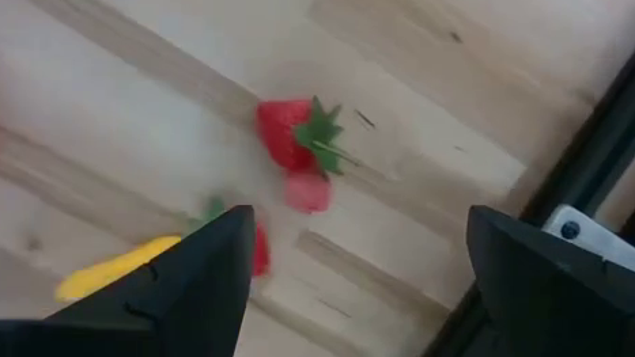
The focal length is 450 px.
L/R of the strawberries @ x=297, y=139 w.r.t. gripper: left
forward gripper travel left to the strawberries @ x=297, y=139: 9.6 cm
